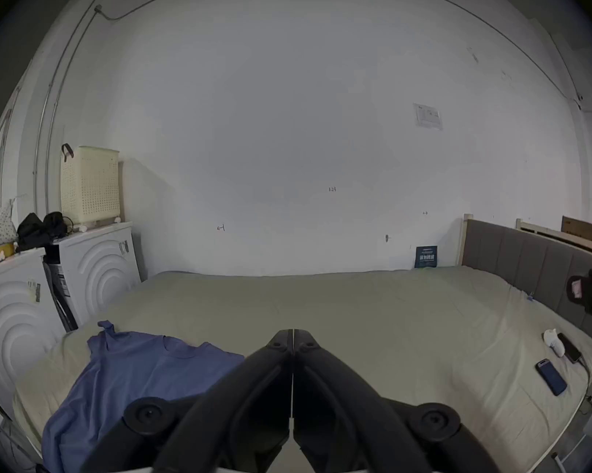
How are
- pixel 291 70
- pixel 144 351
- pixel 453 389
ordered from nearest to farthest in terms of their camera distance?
1. pixel 453 389
2. pixel 144 351
3. pixel 291 70

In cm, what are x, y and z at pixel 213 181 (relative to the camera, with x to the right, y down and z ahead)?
(-47.5, -32.3, 110.7)

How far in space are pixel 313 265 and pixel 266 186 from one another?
1.719 feet

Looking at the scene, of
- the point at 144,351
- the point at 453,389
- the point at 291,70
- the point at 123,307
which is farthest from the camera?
the point at 291,70

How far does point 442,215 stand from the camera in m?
1.149

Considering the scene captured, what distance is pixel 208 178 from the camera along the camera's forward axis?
1.104 m

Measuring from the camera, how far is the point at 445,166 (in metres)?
1.091

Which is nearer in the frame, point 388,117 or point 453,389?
point 453,389

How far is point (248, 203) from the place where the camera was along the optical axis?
1.133m

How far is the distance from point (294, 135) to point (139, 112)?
1117mm

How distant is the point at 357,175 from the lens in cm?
110.9

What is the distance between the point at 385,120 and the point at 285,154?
0.638 meters

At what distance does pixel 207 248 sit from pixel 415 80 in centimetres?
176.0

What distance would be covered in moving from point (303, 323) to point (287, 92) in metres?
1.181

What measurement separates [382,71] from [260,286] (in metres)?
1.491

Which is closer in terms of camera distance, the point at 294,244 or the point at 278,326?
the point at 278,326

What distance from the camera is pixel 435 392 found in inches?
12.17

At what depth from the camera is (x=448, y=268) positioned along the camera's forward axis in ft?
3.497

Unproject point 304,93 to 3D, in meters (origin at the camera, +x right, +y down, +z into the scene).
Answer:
(0.048, -0.830, 1.015)

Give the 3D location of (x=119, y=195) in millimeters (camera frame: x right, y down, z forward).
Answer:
(-1237, -304, 1099)

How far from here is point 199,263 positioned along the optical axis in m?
1.195

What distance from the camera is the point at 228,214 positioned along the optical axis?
45.03 inches

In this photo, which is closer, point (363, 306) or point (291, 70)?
point (363, 306)
